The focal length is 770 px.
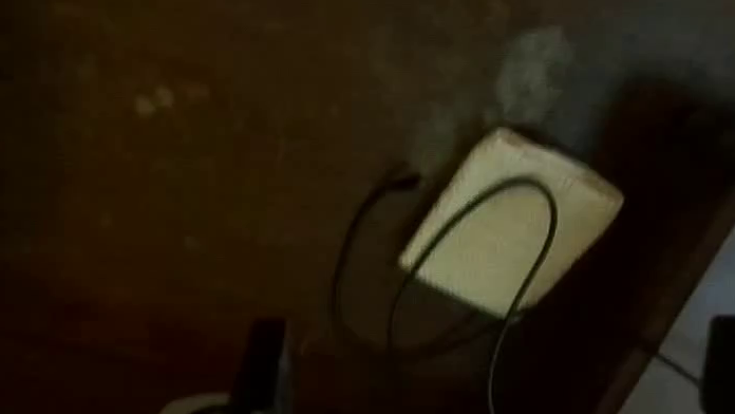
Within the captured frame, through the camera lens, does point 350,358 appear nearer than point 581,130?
No

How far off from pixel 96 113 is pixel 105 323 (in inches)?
7.51

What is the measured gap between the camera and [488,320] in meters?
0.671

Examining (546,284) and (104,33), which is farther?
(546,284)

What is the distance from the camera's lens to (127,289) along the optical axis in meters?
0.643

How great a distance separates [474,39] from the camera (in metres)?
0.564

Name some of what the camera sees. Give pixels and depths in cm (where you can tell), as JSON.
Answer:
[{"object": "thin black cable", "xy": [343, 266]}, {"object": "folded whitish cloth", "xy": [521, 219], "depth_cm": 61.0}]

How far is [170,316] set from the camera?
0.657 metres

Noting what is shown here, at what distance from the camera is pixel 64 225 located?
61.2 cm

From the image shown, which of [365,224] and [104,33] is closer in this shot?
[104,33]

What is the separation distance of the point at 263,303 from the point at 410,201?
155 millimetres

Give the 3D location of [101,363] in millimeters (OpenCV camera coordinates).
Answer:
(-230, 136, 660)

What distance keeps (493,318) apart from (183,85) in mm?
322

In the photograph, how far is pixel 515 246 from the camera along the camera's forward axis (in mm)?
623

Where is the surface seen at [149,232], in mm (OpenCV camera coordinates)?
(-175, 21, 619)

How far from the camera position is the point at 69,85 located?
560 millimetres

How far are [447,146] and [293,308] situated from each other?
19.3 cm

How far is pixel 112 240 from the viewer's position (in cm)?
62.0
